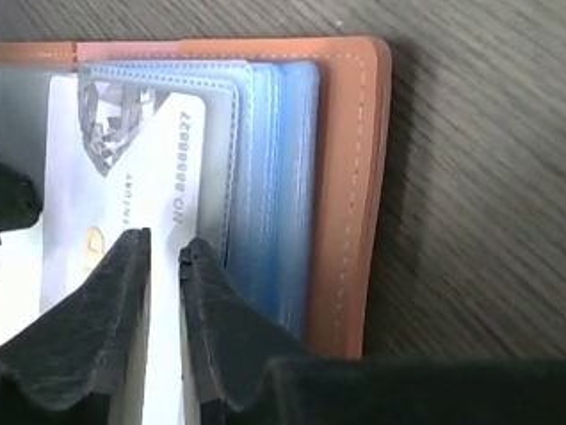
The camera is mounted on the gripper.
Of the two, the spot at (267, 134) and the spot at (91, 24), the farther is the spot at (91, 24).
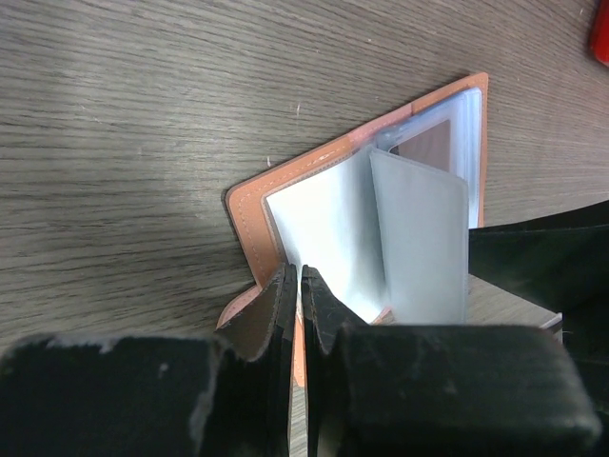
Of the two, the spot at (5, 329) and the spot at (229, 244), the farther is the spot at (229, 244).
